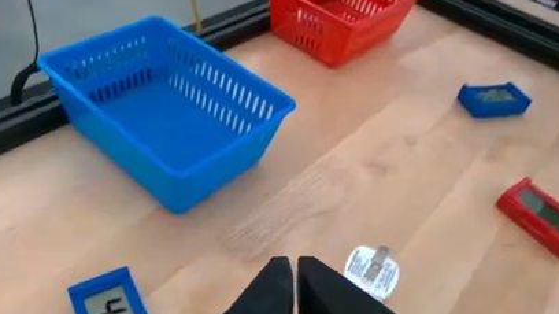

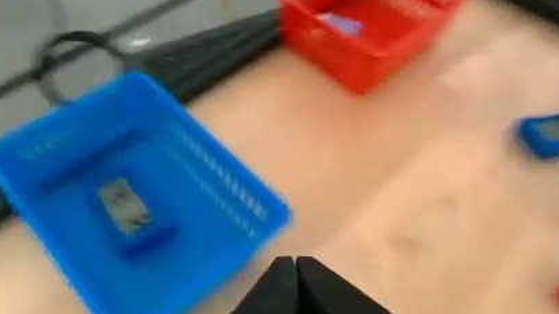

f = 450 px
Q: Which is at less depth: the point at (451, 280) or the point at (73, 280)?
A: the point at (73, 280)
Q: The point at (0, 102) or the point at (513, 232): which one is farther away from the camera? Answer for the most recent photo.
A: the point at (0, 102)
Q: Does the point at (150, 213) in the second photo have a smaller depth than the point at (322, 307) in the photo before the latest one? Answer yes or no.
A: no
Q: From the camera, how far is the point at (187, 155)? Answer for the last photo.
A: 30.5 cm
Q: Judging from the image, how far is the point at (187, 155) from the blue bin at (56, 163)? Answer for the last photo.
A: 8.5 cm
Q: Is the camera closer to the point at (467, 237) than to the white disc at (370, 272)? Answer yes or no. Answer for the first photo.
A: no
